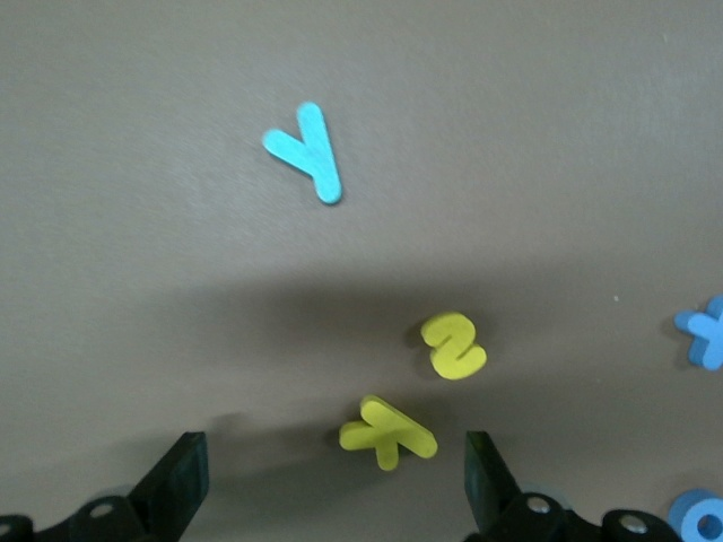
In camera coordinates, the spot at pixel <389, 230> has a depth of 16.5 cm.
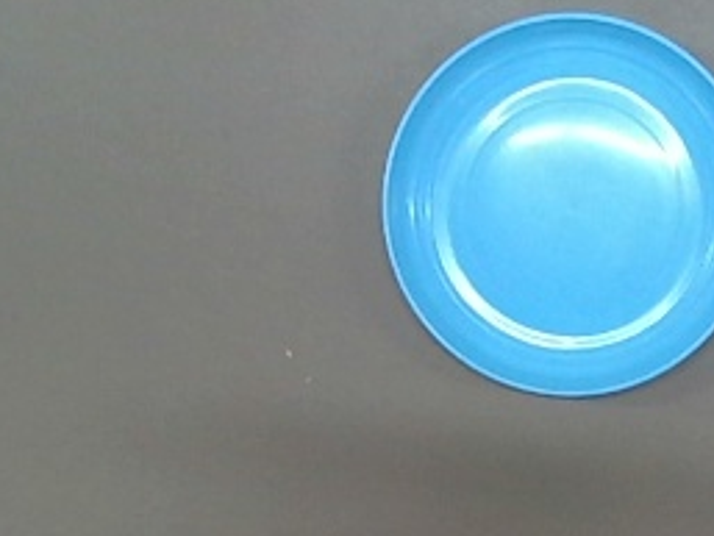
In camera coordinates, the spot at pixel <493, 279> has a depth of 58.0 cm.
